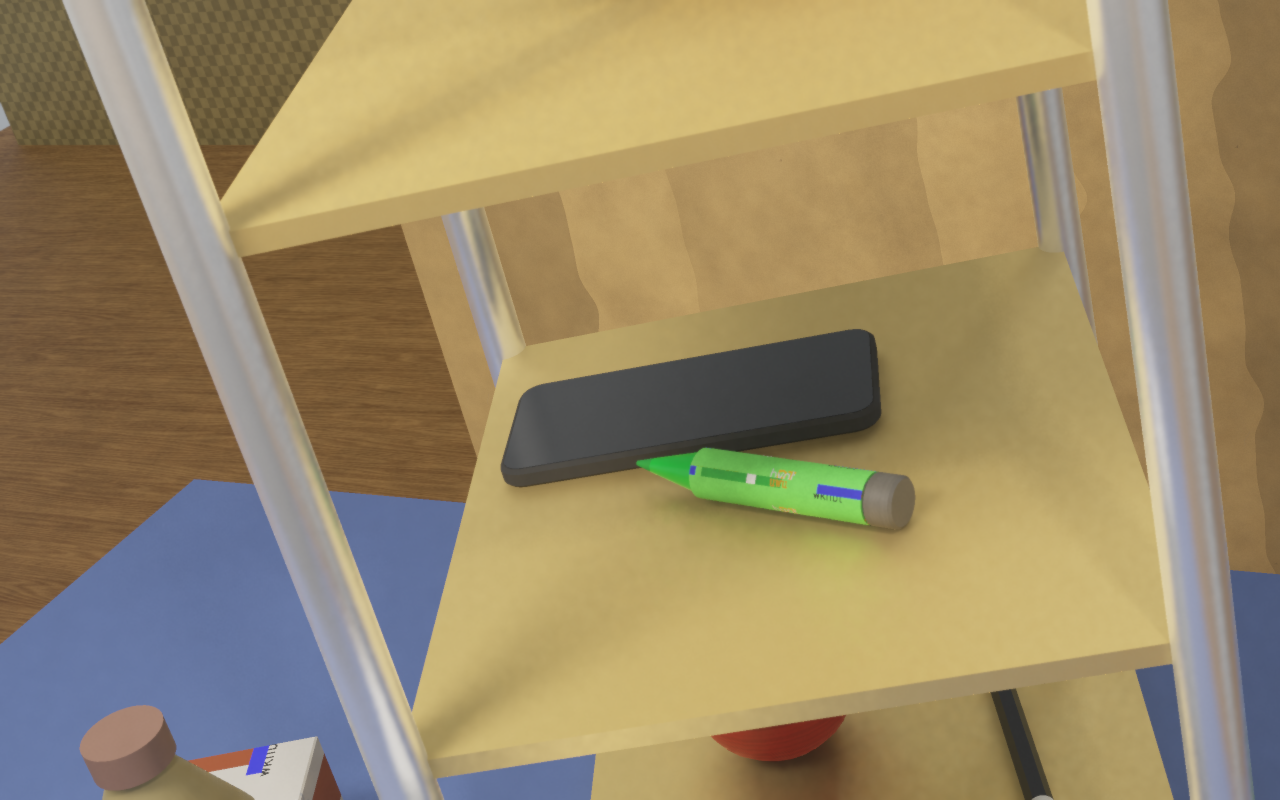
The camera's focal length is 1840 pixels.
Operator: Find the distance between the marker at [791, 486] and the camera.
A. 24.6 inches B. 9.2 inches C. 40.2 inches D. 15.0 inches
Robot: A
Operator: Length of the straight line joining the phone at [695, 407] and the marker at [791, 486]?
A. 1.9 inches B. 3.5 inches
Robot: B
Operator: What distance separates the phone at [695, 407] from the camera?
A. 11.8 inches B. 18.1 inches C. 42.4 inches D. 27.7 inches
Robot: D
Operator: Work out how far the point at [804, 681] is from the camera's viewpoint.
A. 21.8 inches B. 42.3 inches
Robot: A
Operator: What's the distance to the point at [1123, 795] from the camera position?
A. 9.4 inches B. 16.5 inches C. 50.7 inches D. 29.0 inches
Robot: D
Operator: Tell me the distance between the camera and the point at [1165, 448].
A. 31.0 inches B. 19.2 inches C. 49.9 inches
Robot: B
